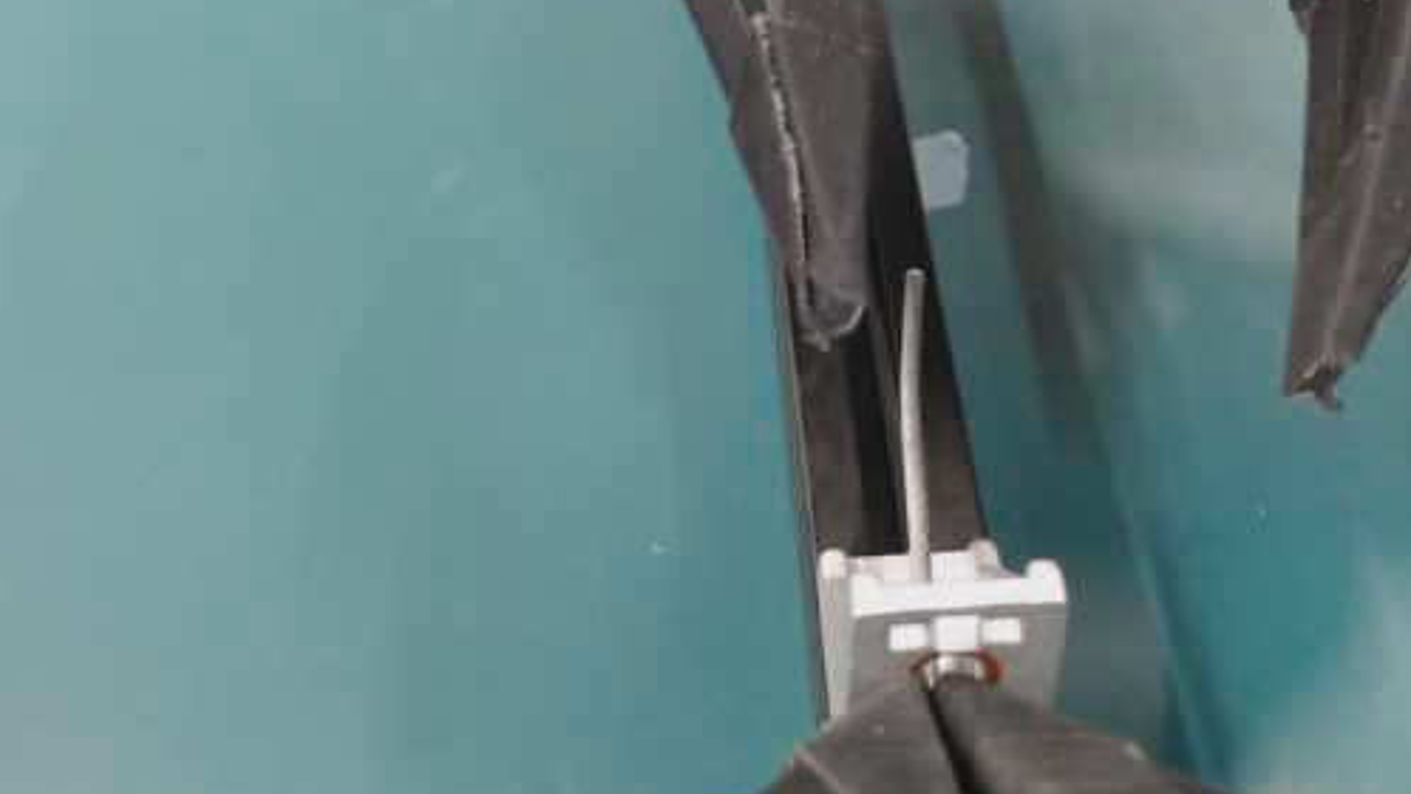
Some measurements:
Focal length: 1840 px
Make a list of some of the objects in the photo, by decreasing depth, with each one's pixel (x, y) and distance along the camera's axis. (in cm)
- white tape piece: [942, 160]; 30.3 cm
- black metal rail: [840, 398]; 21.6 cm

